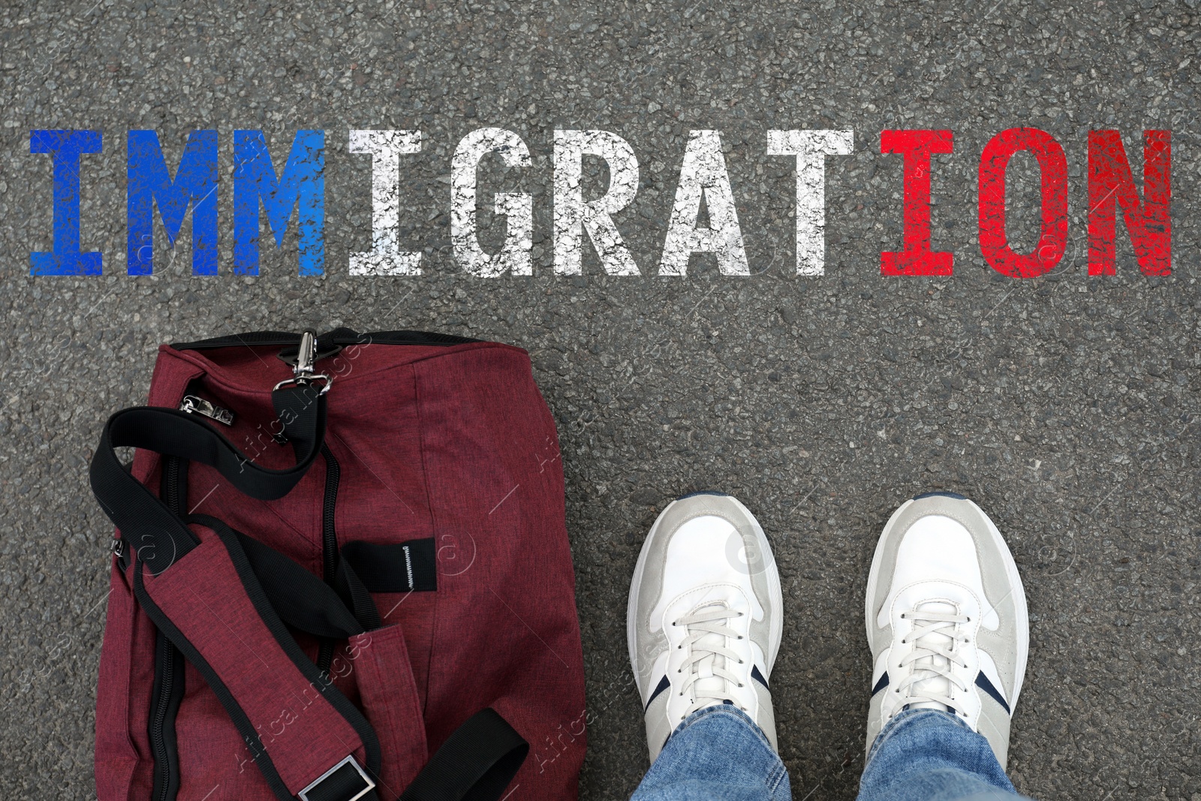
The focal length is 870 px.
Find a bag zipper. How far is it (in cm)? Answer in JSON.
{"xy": [329, 543], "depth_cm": 51.3}
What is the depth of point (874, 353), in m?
0.63
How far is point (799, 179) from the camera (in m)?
0.64
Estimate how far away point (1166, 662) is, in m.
0.62
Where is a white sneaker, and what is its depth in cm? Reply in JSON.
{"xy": [946, 618], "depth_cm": 62.4}
